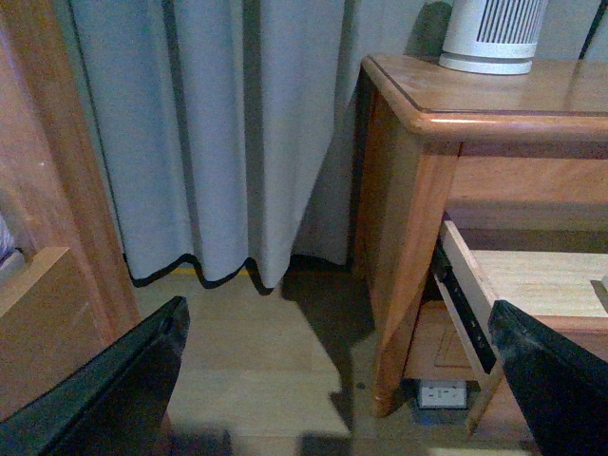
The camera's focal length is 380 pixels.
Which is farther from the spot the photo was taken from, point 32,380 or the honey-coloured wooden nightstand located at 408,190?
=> the honey-coloured wooden nightstand located at 408,190
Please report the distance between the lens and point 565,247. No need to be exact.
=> 17 inches
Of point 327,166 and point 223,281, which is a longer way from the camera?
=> point 223,281
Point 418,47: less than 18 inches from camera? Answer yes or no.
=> no
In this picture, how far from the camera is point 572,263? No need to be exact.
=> 16 inches
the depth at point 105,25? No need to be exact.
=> 23 inches
